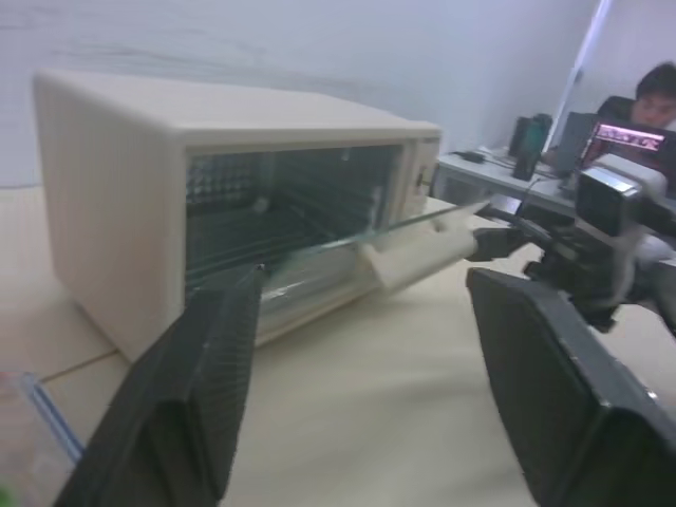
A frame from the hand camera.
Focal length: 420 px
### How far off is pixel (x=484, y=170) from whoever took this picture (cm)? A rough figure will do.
approx. 123 centimetres

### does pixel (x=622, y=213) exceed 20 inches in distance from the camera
no

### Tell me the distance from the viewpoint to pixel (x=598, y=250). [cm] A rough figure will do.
approx. 30 centimetres

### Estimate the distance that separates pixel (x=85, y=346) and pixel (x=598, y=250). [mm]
approx. 382 millimetres

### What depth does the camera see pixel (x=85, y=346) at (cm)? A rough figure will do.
approx. 30 centimetres

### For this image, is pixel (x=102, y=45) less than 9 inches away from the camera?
no

